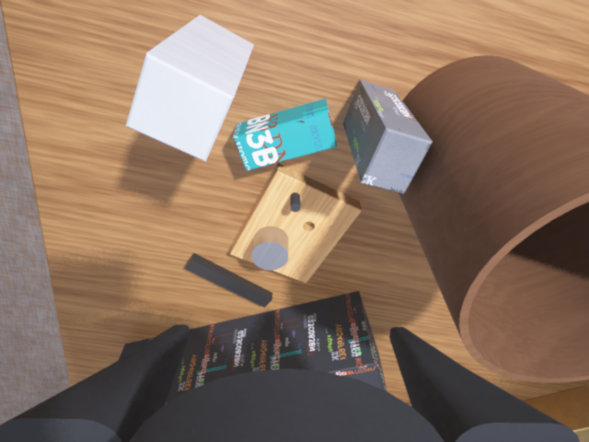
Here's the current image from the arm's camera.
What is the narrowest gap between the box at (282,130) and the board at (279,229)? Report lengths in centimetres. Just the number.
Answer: 1
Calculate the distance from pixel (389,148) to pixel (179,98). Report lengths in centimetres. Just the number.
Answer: 8
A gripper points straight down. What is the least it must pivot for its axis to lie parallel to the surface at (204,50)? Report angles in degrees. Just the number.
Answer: 0
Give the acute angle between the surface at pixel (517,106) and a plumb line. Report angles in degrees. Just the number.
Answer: 1
